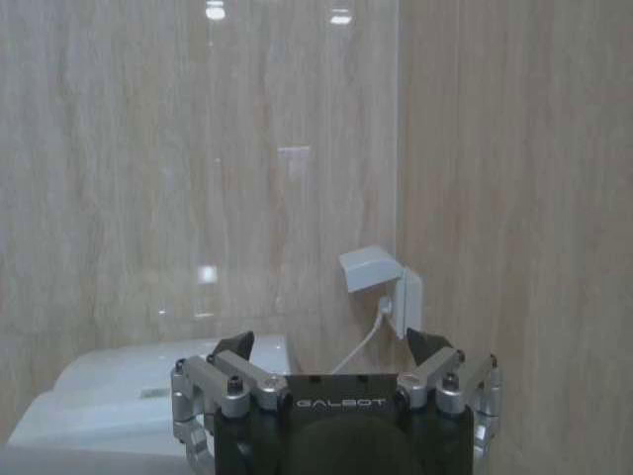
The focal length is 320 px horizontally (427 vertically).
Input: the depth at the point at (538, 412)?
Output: 33.6 centimetres.
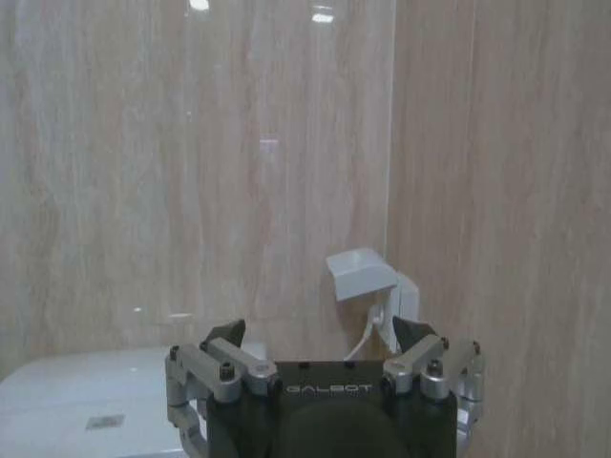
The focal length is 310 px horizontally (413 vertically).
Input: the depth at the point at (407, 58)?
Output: 57.6 centimetres.
